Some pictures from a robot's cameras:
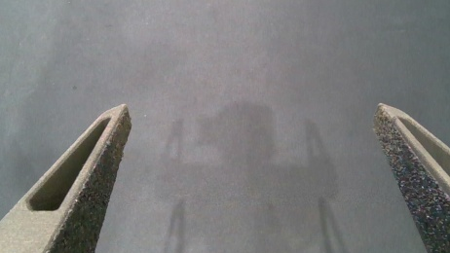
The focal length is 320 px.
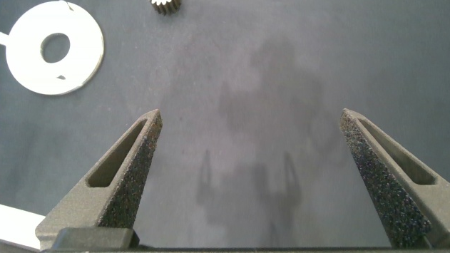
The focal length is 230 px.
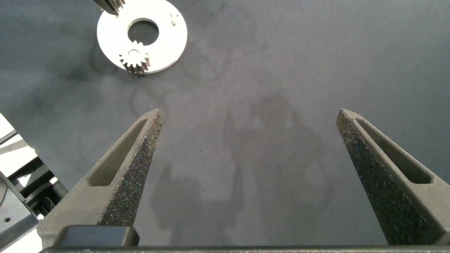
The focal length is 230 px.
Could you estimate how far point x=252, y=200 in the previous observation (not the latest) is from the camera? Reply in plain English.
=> The depth is 29.7 cm.
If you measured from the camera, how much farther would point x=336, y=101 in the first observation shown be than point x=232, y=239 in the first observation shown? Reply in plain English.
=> It's 4.1 cm farther away.
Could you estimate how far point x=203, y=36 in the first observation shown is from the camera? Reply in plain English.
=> Roughly 29.0 cm from the viewpoint.
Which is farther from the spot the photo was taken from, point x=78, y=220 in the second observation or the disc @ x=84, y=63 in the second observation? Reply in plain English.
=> Looks like the disc @ x=84, y=63 in the second observation.
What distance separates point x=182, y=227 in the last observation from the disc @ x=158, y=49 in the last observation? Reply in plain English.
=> Straight line: 27.3 cm.
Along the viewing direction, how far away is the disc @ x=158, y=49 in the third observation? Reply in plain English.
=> It's 36.2 cm away.
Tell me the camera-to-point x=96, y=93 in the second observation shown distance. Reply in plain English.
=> Close to 33.3 cm.
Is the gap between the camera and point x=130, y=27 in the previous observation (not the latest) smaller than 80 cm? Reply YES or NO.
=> YES
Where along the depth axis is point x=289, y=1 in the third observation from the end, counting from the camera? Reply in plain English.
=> Maybe 30.4 cm.
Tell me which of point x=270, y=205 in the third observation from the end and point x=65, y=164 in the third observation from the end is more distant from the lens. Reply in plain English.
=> Probably point x=270, y=205 in the third observation from the end.
